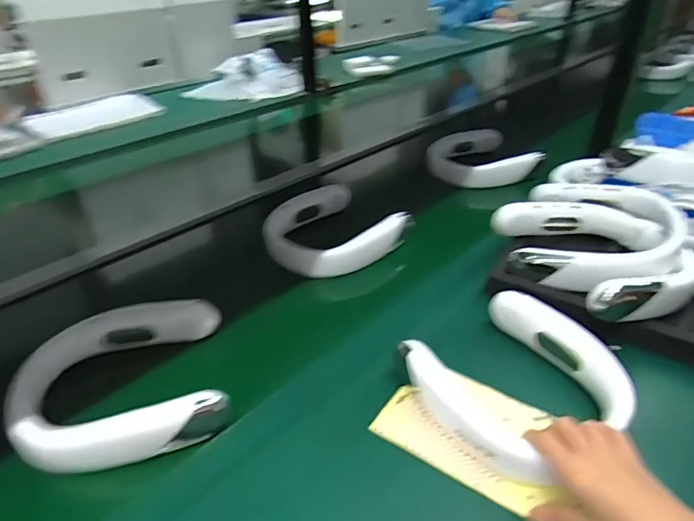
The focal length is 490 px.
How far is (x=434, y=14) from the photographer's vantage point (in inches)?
94.98

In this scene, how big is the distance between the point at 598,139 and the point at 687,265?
0.46 meters

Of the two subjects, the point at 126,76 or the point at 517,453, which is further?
the point at 126,76

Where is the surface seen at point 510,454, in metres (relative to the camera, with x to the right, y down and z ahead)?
(0.143, 0.169, 0.427)

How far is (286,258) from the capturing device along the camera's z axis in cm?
73.5

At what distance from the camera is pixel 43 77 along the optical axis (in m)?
1.40

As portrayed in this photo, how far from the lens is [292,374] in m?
0.55

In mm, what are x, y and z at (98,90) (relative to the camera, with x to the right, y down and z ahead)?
(-746, -509, 1468)

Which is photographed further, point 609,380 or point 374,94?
point 374,94

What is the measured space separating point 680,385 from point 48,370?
712 millimetres

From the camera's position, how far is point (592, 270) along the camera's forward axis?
2.417 feet

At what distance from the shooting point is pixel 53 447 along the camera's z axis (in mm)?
464

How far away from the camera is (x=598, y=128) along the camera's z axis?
992mm

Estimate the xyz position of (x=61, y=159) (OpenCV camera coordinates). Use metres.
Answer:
(-0.680, -0.241, 1.163)

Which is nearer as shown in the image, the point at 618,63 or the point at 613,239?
the point at 613,239

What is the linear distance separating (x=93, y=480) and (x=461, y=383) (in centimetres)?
37.6

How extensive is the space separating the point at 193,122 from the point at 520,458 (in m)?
1.24

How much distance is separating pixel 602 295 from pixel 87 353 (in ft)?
1.90

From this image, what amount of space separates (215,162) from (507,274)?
1.36 m

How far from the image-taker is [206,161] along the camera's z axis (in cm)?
175.6

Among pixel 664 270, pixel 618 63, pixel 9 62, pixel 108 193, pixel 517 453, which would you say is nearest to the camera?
pixel 517 453

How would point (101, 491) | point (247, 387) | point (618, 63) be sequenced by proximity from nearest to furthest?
point (101, 491)
point (247, 387)
point (618, 63)

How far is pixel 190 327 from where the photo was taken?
1.941 feet
